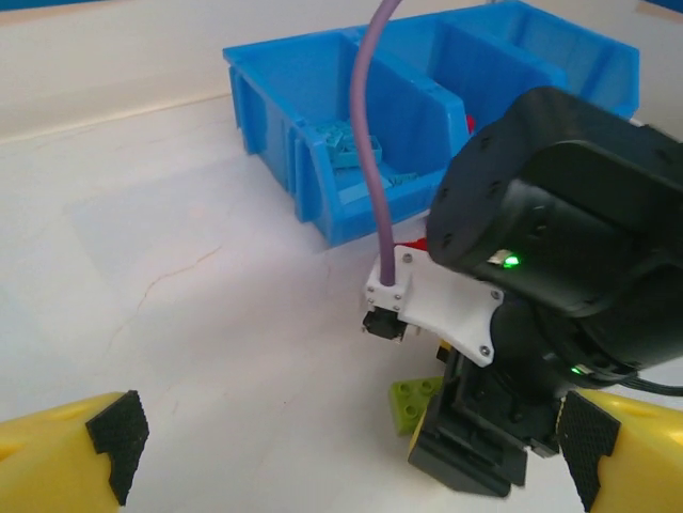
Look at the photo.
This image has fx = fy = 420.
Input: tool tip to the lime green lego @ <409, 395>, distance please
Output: 21 cm
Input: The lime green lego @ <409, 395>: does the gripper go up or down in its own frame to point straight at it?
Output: down
